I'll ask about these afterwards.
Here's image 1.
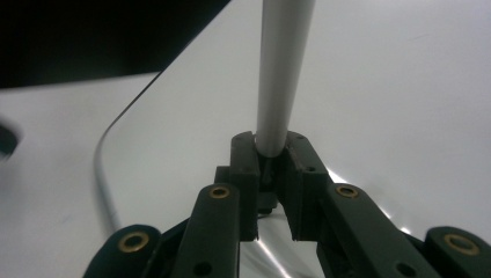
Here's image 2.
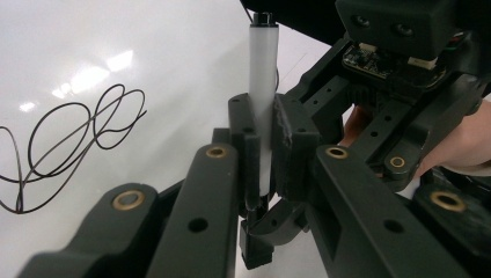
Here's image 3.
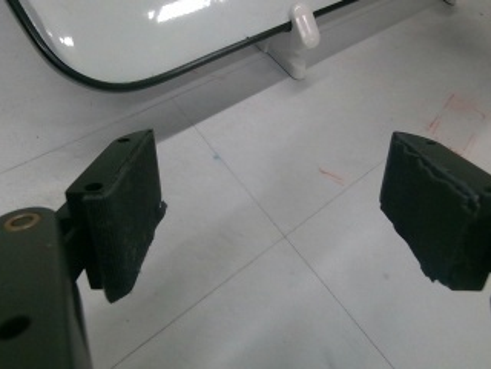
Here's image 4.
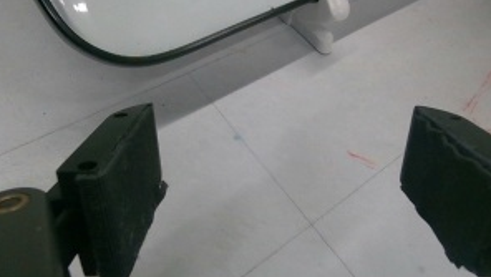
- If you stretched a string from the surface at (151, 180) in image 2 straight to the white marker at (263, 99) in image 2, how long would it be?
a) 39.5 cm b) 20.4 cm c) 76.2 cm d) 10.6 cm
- d
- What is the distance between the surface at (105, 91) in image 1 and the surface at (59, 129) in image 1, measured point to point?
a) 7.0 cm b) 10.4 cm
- b
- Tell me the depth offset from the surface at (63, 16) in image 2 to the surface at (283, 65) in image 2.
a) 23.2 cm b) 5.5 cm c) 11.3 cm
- a
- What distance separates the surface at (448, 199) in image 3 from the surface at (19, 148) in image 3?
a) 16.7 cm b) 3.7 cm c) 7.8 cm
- a
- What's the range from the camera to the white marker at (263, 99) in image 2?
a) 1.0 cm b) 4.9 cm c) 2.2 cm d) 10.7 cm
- d
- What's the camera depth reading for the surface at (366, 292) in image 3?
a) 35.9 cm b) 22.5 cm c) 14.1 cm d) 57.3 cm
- c
